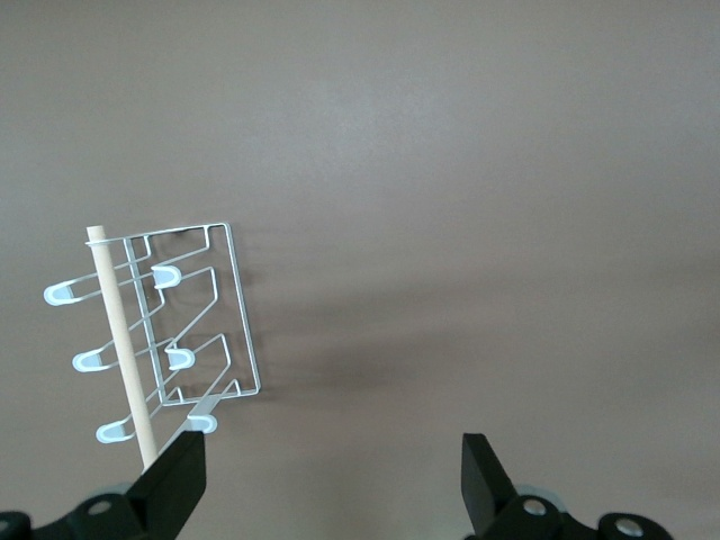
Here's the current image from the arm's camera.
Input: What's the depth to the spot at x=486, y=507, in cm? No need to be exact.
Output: 12
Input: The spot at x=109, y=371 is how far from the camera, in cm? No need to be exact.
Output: 58
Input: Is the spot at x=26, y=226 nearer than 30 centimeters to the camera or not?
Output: No.
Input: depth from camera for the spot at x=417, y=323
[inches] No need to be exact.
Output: 22
